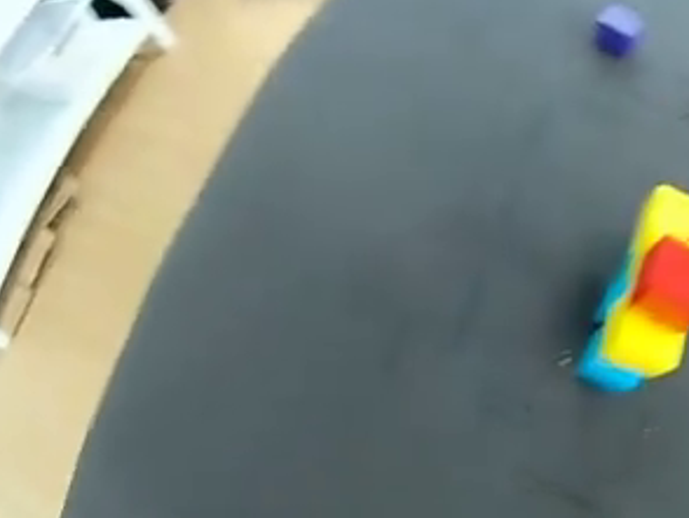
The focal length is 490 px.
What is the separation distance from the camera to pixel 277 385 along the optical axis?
30.6cm

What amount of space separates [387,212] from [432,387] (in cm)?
12.0

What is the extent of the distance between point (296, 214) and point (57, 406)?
119.3 cm

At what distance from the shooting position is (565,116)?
332 mm

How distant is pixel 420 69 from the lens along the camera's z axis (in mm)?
370

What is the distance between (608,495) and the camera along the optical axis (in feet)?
0.788

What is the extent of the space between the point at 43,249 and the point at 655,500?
154.1 cm

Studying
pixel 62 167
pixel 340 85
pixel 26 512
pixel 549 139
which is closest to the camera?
pixel 549 139

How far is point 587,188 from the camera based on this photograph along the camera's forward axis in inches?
12.21

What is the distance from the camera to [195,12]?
5.039ft

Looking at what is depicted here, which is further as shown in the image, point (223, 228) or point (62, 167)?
point (62, 167)

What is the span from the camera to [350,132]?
1.182 feet

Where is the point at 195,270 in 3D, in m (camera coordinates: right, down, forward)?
(-0.108, 0.006, 0.347)

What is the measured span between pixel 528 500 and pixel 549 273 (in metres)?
0.143

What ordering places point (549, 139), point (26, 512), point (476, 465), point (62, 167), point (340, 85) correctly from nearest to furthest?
point (476, 465) → point (549, 139) → point (340, 85) → point (26, 512) → point (62, 167)

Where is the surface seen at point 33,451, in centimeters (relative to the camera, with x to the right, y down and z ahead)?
(-90.7, 49.5, 113.4)

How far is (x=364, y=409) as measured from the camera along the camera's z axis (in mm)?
290

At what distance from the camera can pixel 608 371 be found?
24.1 centimetres

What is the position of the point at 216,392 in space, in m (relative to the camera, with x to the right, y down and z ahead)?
(-0.086, 0.087, 0.313)

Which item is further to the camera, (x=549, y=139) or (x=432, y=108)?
(x=432, y=108)

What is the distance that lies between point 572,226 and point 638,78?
6.32 inches

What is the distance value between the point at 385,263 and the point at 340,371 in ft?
0.246

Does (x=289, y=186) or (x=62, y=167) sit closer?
(x=289, y=186)
